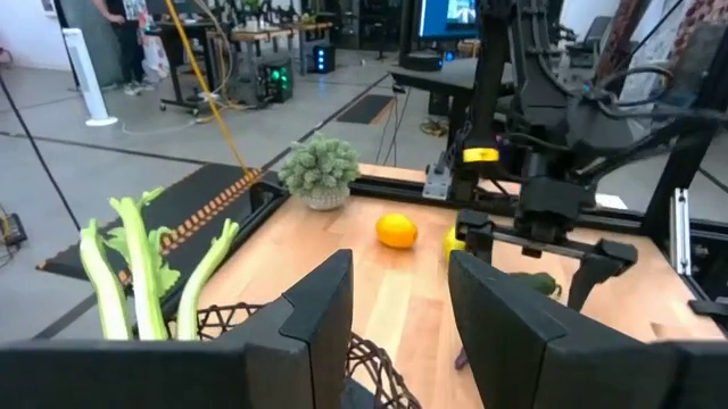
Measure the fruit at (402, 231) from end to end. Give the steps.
Physical size: about 6.8 cm
Opposite edges: (377, 231), (416, 231)
Size in pixels = 416 - 377 = 39 px
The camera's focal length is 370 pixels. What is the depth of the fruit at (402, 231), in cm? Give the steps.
Depth = focal length * physical size / size in pixels = 370 * 6.8 / 39 = 64.5 cm
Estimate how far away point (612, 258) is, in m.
0.372
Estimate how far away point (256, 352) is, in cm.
4.2
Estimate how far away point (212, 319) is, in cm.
37.2
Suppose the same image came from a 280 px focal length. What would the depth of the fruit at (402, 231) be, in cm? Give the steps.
Depth = focal length * physical size / size in pixels = 280 * 6.8 / 39 = 48.8 cm
